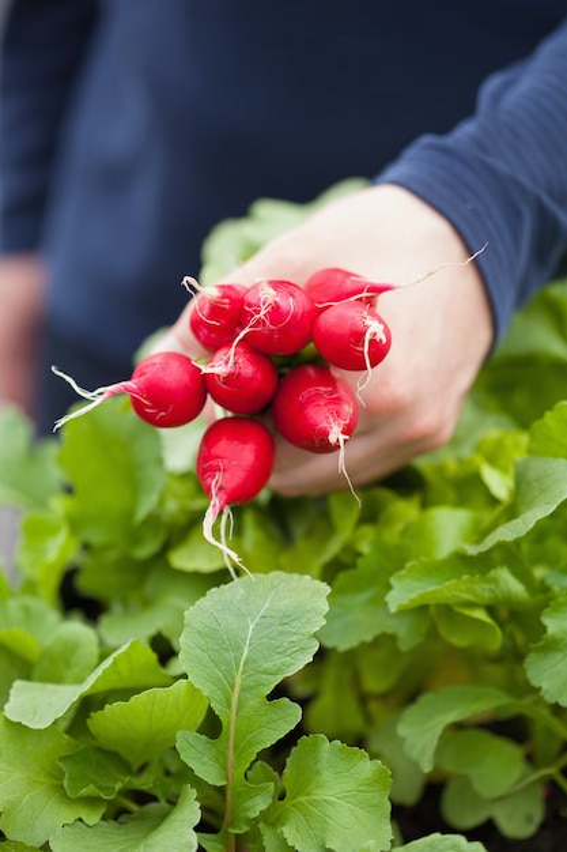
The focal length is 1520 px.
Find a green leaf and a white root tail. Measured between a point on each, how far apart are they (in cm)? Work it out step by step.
Green leaf: at (246, 675), depth ~ 51.1 cm
White root tail: at (222, 542), depth ~ 51.8 cm
Offset in the image plane ~ 4.5 cm
Depth offset = 51.8 - 51.1 = 0.7 cm
Distance = sqrt(offset in the image plane**2 + depth offset**2) = sqrt(4.5**2 + 0.7**2) = 4.6 cm
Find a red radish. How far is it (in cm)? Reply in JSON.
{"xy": [233, 471], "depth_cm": 52.8}
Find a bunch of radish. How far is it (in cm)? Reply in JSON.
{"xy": [260, 377], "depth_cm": 52.5}
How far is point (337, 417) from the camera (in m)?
0.52
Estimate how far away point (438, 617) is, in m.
0.57
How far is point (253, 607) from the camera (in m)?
0.51
